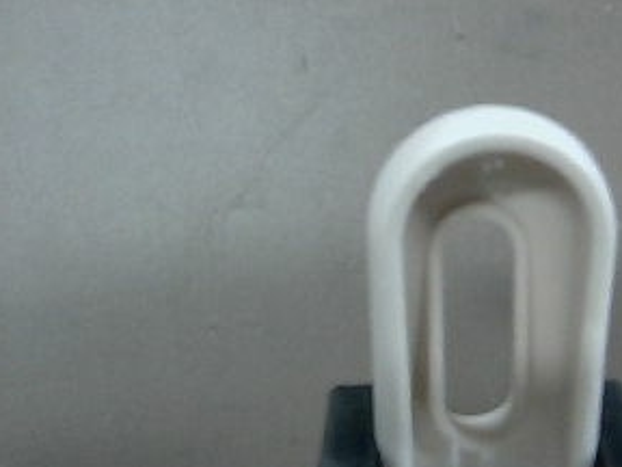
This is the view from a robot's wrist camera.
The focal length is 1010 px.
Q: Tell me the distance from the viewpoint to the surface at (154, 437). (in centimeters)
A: About 25.9 cm
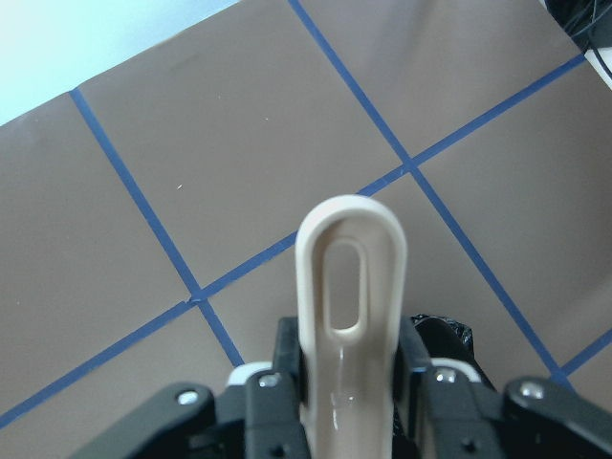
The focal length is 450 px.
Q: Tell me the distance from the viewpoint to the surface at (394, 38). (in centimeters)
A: About 46.5 cm
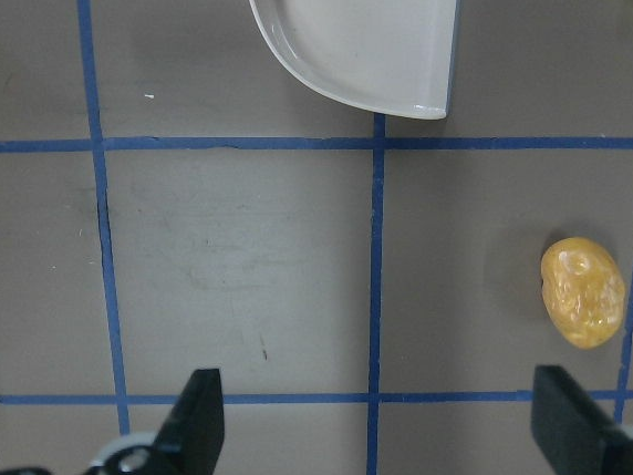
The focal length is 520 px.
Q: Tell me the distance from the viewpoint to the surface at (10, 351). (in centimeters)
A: About 48.9 cm
